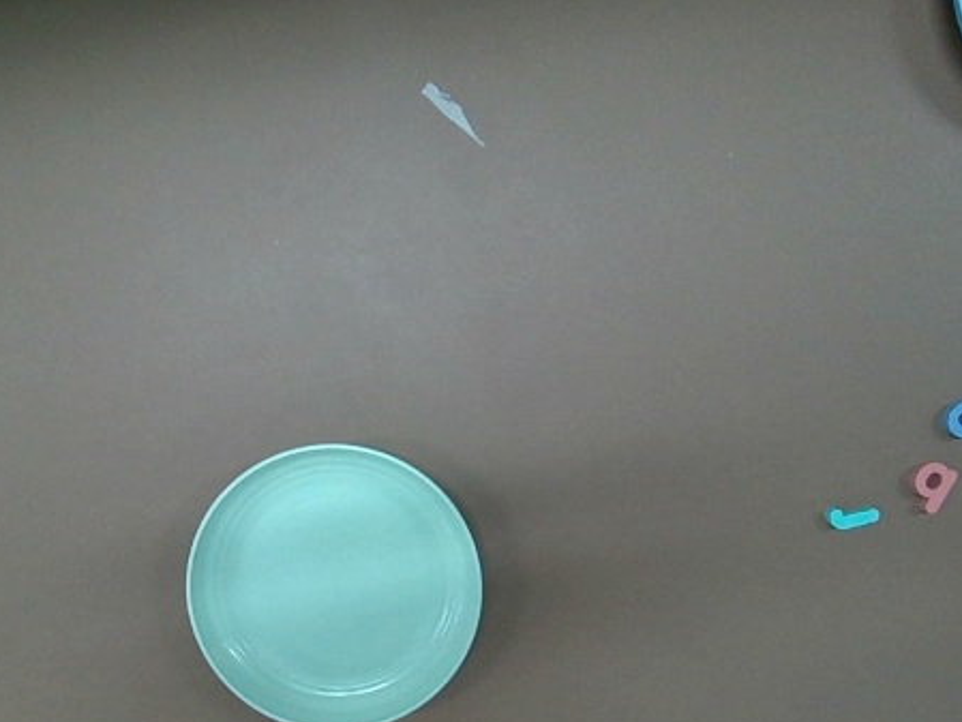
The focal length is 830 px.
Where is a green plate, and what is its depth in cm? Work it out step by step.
Location: (333, 562)
Opposite edges: (187, 588), (481, 588)
Apparent size = 481 - 187 = 294 px
Real size ≈ 19.8 cm
Distance from the camera = focal length · real size / apparent size = 830 · 19.8 / 294 = 55.9 cm
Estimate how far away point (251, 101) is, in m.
0.546
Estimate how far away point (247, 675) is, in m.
0.571
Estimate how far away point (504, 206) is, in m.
0.547
